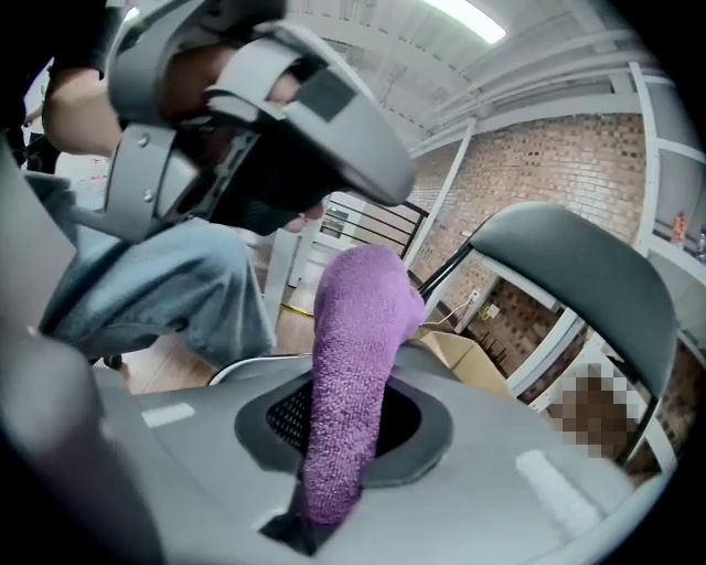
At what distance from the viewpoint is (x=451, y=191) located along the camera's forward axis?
1.975m

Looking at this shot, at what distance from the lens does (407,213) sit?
2315 millimetres

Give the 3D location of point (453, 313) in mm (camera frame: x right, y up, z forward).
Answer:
(1024, -345, 1476)

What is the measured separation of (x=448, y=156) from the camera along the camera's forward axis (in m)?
2.132

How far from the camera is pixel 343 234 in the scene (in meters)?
2.319

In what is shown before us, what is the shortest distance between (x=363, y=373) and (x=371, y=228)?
8.096 feet

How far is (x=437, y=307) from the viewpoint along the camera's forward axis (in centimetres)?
174.9

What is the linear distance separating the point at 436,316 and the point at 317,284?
1.196 m

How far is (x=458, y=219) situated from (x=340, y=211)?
154.8 centimetres

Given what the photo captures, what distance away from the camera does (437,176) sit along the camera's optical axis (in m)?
2.351

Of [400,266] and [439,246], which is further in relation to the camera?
[439,246]

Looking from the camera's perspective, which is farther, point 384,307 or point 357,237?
point 357,237

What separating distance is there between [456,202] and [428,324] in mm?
1668

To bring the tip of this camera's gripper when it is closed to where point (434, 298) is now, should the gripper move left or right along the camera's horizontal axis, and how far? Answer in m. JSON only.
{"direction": "right", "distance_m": 0.617}

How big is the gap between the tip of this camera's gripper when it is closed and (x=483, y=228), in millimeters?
330

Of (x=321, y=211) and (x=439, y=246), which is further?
(x=439, y=246)

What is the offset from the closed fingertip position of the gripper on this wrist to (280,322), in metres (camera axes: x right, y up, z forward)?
(-0.323, -0.153, 0.634)

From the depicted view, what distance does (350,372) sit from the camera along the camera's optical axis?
0.201 feet

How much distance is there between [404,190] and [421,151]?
4.384m

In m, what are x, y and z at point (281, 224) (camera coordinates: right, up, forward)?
(-0.045, 0.036, 0.103)

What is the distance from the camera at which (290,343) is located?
0.663 meters

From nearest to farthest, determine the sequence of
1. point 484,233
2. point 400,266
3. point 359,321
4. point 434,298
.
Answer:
point 359,321 < point 400,266 < point 484,233 < point 434,298

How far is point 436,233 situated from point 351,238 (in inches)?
47.96

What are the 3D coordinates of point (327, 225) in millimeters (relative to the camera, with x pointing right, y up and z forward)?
(-330, 756, 2275)

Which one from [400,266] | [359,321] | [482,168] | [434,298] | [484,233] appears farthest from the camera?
[482,168]

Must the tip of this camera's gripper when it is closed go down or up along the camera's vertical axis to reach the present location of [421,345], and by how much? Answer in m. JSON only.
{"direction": "down", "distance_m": 0.082}

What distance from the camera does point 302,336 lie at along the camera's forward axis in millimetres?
727
